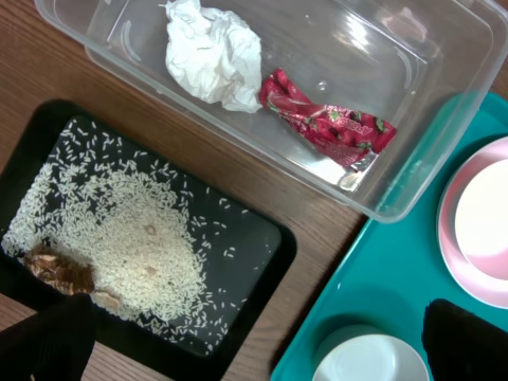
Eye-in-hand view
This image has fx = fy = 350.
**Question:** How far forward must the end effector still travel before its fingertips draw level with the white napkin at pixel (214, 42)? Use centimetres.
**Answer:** Roughly 26.2 centimetres.

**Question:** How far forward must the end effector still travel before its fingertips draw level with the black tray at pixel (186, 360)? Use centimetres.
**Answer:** Roughly 17.6 centimetres.

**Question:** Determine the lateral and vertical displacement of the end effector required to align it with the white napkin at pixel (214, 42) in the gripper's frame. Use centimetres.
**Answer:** Left: 4.2 centimetres; up: 5.7 centimetres.

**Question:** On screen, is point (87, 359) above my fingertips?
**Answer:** No.

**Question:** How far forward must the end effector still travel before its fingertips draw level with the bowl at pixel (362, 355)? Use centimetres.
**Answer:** Roughly 18.7 centimetres.

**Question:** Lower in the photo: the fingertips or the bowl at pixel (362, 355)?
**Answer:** The bowl at pixel (362, 355).

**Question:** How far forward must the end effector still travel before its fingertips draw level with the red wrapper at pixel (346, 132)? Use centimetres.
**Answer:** Roughly 22.8 centimetres.

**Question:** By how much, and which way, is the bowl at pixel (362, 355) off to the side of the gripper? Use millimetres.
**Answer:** Right: 111 millimetres.

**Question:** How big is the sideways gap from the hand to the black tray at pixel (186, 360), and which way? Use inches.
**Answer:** Left: 3.1 inches.

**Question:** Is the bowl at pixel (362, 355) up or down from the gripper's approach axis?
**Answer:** Down.

